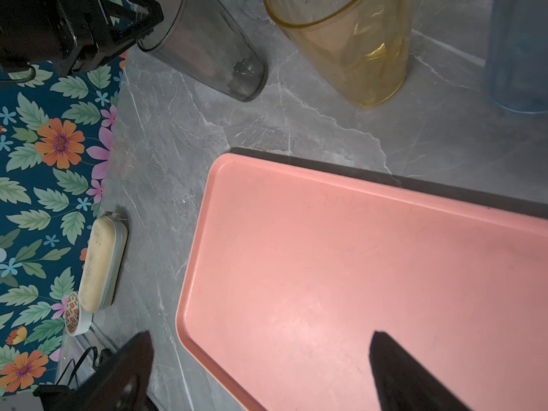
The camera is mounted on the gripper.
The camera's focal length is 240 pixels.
How far is the salmon-pink tray at pixel <383, 259> laterally from where the fingertips are? [m] right by 0.118
Tell me the distance between the camera and the salmon-pink tray at pixel <383, 259>. [m] Number only. 0.224
